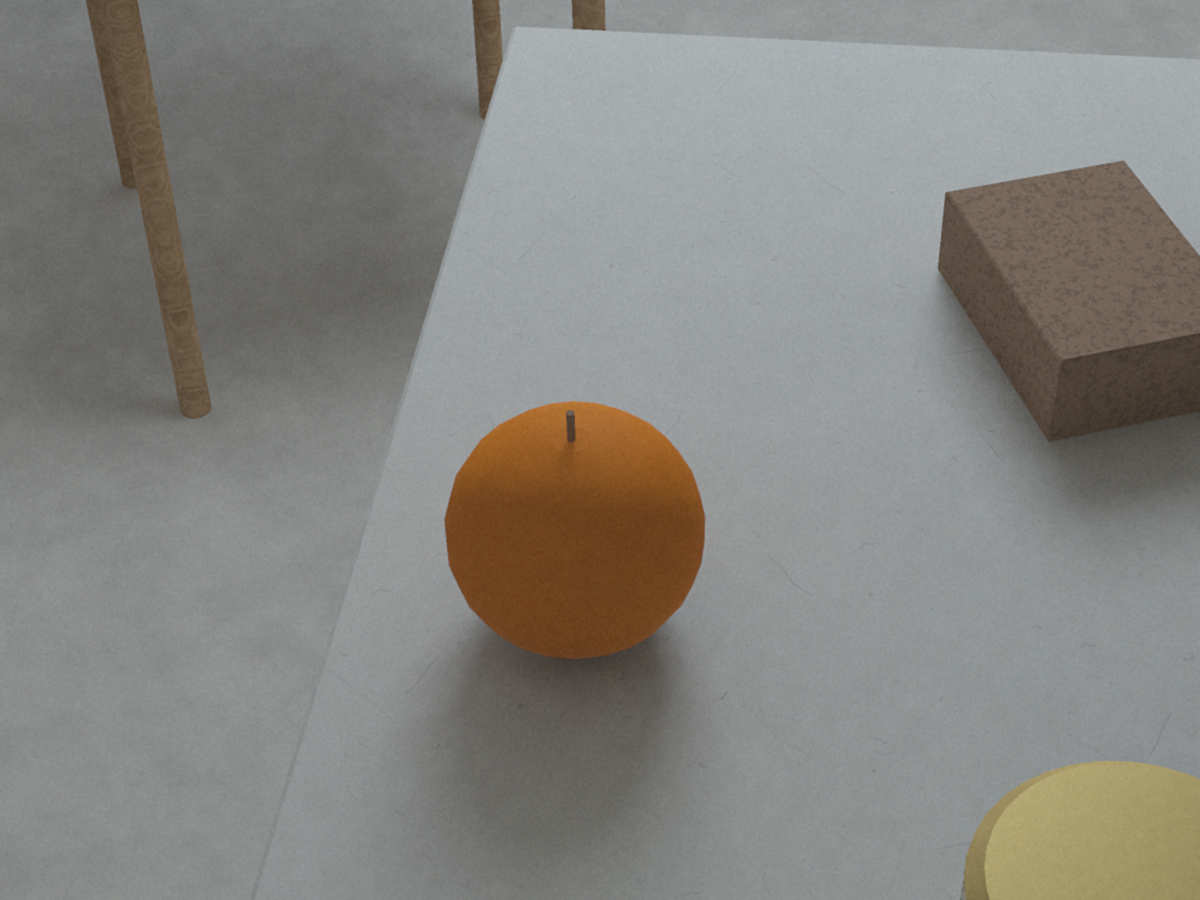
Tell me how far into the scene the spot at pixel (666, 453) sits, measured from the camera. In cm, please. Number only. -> 65.1
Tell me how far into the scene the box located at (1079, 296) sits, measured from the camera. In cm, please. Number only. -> 74.6
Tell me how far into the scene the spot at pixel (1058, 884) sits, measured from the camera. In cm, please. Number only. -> 47.3
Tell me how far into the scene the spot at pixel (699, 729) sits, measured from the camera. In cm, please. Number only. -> 65.3
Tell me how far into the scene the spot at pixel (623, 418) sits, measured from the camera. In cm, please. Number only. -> 65.5
